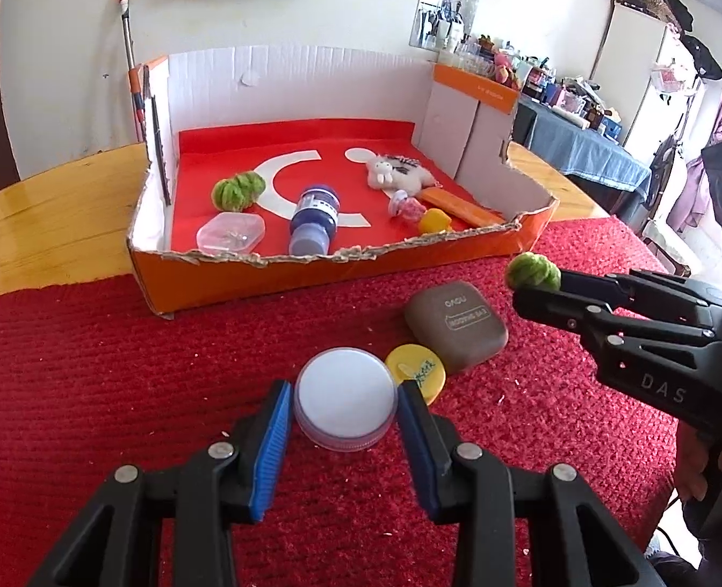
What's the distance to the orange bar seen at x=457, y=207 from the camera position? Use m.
0.245m
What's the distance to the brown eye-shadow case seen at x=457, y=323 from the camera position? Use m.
0.158m
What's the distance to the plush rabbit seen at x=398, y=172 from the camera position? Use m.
0.267m
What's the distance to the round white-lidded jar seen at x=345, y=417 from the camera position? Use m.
0.109m
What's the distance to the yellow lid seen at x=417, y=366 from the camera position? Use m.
0.144m
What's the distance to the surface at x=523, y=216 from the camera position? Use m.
0.178m
